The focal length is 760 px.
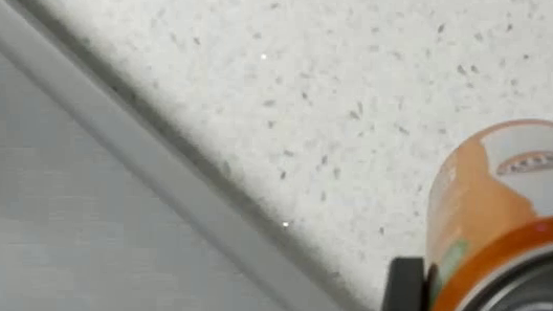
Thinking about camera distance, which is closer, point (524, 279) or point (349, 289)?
point (524, 279)

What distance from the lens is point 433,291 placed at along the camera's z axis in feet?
0.464

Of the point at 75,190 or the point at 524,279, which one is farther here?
the point at 75,190

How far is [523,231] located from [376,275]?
117mm

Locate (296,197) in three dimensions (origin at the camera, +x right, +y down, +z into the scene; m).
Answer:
(0.007, 0.013, 0.244)

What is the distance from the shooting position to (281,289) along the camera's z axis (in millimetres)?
232

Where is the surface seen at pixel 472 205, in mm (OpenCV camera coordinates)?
(41, 10, 156)

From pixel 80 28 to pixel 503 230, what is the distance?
159 millimetres

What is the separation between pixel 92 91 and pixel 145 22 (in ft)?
0.091

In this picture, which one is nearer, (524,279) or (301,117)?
(524,279)

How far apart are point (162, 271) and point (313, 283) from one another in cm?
5.4

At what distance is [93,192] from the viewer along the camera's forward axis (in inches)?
10.03

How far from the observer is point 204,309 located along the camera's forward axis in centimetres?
25.6

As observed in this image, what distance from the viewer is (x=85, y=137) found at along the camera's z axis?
0.251 m

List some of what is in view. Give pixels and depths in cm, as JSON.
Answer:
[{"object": "grey tray", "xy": [53, 286], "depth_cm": 26.4}]

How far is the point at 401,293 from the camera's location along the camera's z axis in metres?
0.148

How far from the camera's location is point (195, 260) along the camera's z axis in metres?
0.252

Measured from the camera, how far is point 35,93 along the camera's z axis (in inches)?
9.92
